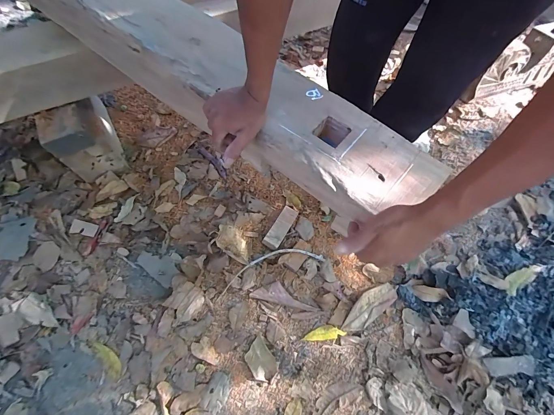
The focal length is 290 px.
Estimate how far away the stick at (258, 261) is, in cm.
88.8
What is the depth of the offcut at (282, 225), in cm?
94.8
